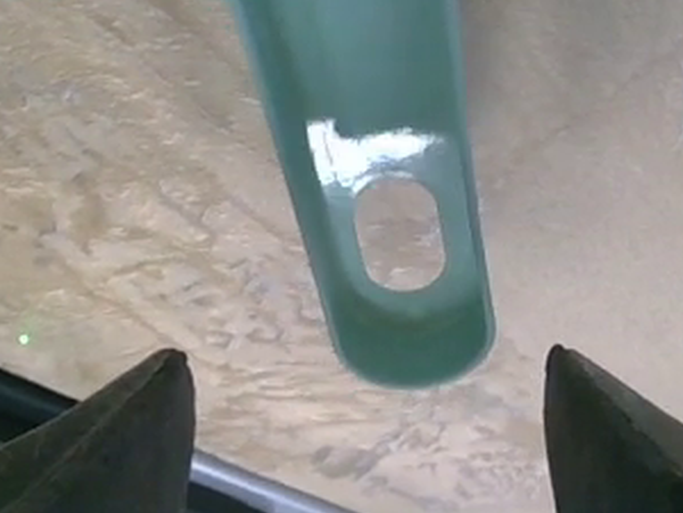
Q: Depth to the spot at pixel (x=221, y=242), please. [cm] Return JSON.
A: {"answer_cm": 19.7}
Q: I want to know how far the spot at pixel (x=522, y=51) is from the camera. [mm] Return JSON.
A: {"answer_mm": 156}
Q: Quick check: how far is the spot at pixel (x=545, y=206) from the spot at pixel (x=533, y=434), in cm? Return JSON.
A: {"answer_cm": 10.5}
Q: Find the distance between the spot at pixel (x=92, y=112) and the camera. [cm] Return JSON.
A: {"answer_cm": 16.8}
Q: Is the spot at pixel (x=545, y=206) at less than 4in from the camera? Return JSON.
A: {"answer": false}
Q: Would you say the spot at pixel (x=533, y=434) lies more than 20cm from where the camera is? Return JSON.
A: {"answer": true}
